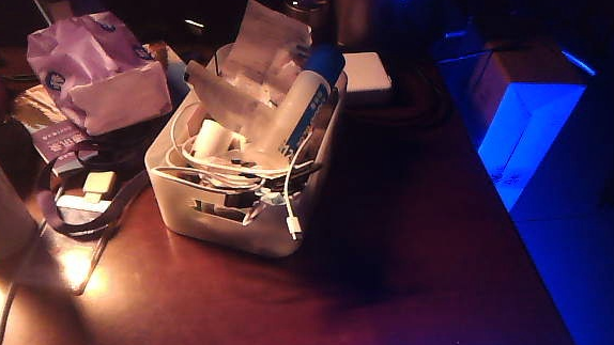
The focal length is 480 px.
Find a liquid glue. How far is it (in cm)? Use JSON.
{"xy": [312, 85], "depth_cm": 50.5}
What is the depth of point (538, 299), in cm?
49.7
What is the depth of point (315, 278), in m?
0.485
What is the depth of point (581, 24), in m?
2.099
